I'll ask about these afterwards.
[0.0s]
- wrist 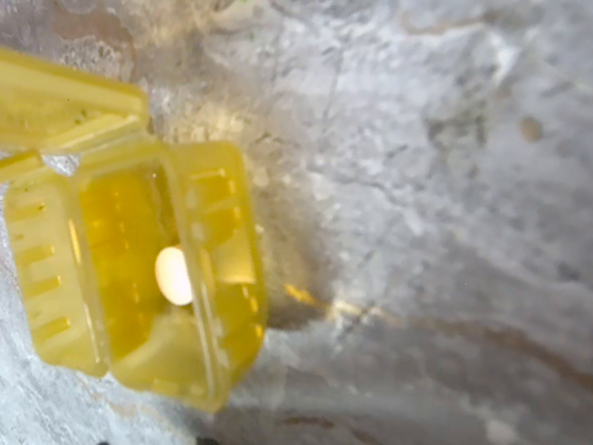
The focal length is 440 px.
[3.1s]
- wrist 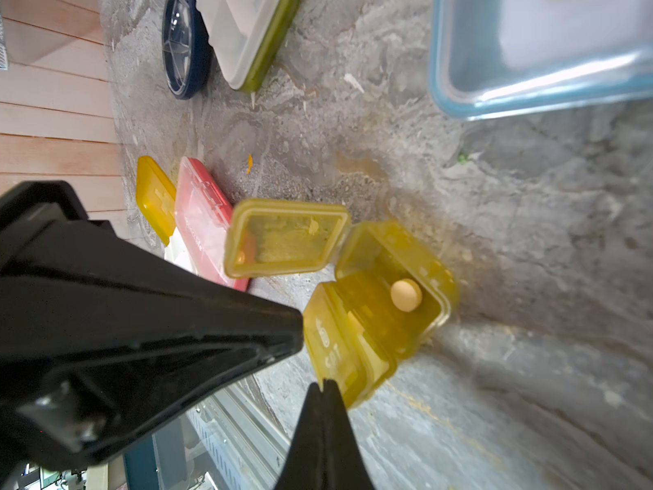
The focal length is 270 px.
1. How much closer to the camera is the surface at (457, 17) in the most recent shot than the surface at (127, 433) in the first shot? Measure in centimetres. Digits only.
4.8
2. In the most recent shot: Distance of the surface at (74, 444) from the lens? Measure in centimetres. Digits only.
8.2
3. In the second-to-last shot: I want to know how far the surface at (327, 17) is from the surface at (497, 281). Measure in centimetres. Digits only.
4.2
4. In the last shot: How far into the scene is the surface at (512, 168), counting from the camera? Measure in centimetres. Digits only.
8.2
